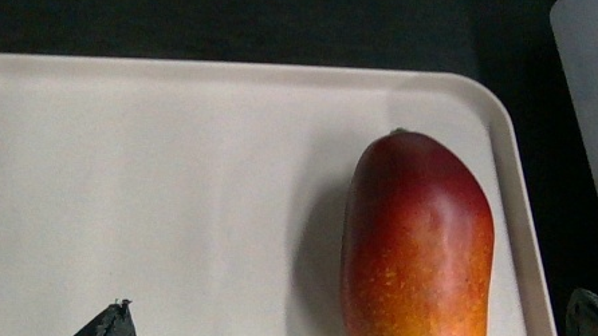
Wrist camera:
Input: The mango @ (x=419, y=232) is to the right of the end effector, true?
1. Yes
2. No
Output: 1
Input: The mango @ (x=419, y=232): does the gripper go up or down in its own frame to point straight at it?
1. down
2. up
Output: 1
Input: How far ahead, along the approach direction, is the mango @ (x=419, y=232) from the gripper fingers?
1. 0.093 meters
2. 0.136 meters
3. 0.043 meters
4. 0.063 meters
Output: 1
